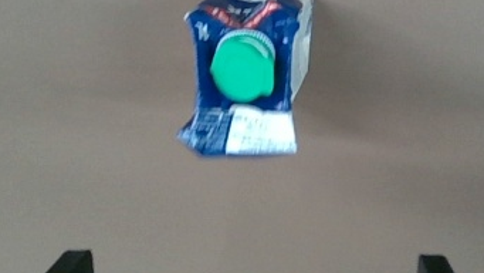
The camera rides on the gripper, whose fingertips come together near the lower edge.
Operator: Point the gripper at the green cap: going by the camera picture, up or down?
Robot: The answer is up.
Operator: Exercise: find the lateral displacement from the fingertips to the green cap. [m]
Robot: For the green cap: 0.015m to the left.
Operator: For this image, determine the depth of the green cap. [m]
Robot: About 0.272m from the camera.
